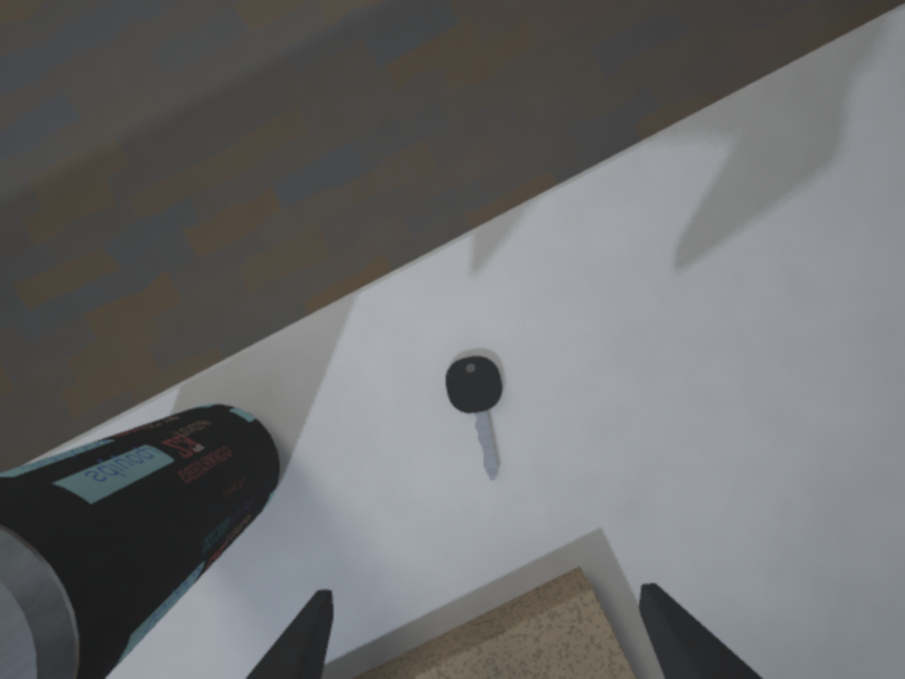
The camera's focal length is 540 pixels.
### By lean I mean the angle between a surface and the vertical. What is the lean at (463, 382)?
90 degrees

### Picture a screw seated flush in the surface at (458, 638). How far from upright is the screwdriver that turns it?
90 degrees

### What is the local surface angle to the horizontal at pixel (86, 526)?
90 degrees

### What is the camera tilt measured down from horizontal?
88 degrees

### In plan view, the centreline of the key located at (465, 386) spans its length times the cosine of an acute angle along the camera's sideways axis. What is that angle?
79 degrees

